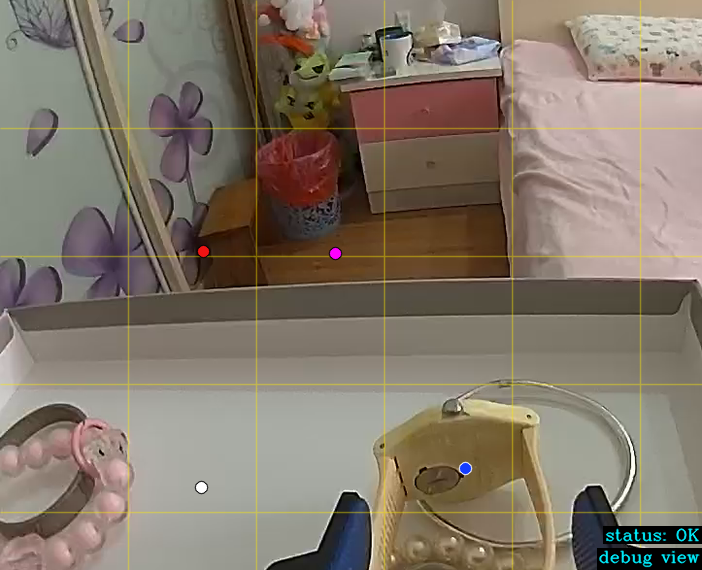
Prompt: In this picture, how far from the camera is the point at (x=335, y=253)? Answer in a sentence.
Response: The camera is 5.9 feet from the point at (x=335, y=253).

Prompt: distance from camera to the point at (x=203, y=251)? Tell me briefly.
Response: Depth: 5.7 feet.

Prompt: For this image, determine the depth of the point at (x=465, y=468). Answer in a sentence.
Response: Its depth is about 0.5 feet.

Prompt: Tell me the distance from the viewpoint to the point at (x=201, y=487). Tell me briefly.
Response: Somewhere near 0.7 feet.

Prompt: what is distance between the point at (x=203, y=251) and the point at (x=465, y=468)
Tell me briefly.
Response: Best guess: 5.4 feet.

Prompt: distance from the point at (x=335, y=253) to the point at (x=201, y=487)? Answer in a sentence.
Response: I'd say 5.2 feet.

